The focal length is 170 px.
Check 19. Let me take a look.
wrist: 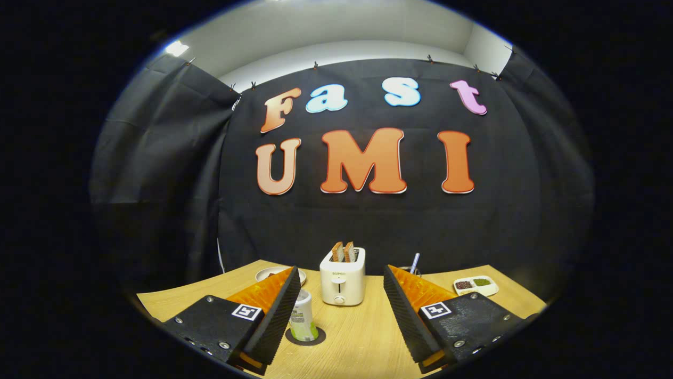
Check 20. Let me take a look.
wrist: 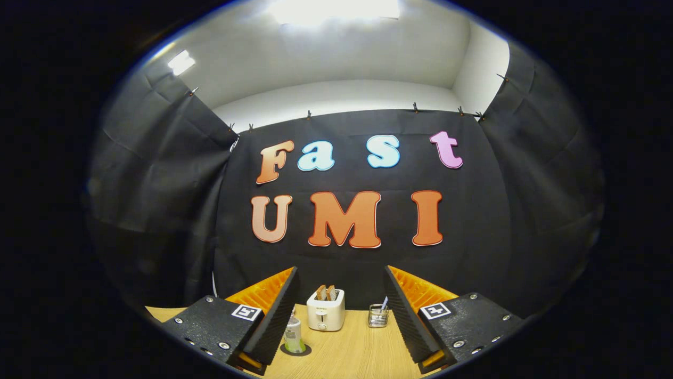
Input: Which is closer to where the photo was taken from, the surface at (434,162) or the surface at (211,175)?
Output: The surface at (434,162).
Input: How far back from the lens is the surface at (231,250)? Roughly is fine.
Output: Approximately 93 cm.
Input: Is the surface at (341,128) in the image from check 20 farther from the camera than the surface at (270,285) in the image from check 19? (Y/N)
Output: Y.
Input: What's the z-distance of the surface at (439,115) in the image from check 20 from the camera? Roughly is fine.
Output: Approximately 100 cm.
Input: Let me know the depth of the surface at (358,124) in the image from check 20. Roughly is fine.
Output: Approximately 111 cm.
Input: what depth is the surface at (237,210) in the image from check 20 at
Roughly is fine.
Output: Approximately 104 cm.
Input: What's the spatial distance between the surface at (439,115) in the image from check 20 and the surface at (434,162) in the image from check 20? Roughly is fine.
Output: Approximately 50 cm.
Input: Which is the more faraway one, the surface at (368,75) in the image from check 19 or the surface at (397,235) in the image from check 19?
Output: The surface at (368,75) in the image from check 19.
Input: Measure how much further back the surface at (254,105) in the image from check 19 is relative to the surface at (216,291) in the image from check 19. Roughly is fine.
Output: Approximately 70 cm.
